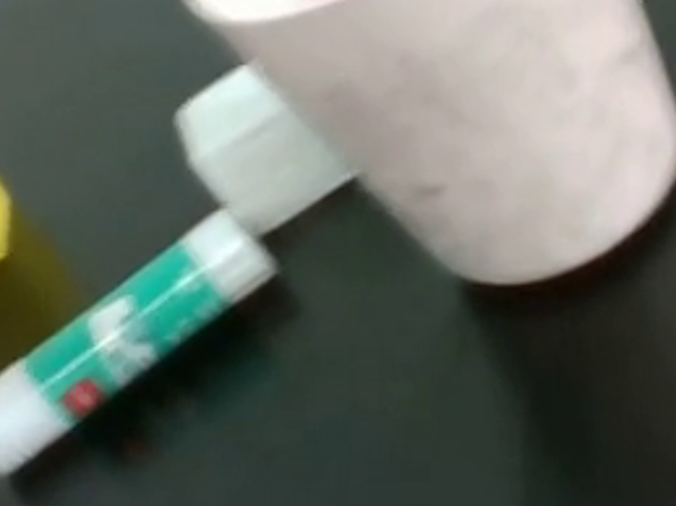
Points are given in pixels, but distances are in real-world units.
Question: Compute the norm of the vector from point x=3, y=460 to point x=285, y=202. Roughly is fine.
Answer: Around 82 mm.

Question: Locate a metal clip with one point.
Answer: Not in view.

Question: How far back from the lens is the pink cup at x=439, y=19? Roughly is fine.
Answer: Around 239 mm.

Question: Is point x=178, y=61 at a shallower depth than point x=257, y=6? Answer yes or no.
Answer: No.

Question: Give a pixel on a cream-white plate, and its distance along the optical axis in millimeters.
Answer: Not in frame.

